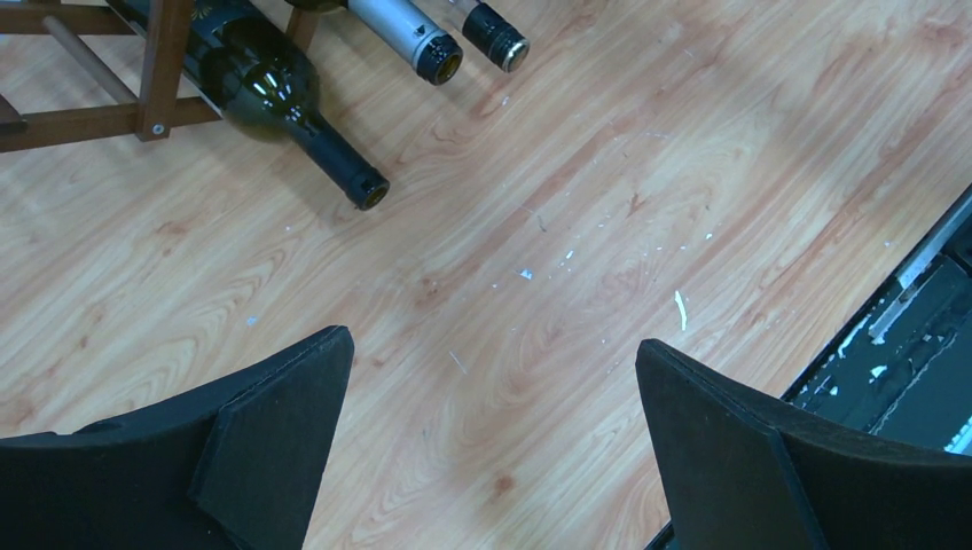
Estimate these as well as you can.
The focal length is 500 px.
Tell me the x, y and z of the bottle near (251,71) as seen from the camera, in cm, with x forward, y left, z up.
(33.6, 16.6, 14.3)
